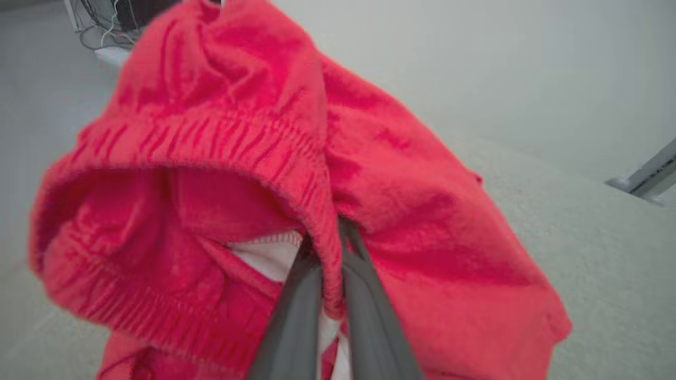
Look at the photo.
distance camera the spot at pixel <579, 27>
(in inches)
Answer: About 16.2 inches.
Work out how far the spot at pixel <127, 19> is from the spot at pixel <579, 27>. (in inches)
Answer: About 74.1 inches.
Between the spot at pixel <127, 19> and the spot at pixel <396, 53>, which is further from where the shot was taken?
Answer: The spot at pixel <127, 19>.
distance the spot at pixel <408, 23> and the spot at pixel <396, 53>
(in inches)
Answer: About 2.4 inches.
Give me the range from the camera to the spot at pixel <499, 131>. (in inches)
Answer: About 22.6 inches.
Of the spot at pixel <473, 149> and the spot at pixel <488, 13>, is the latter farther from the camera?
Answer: Yes.
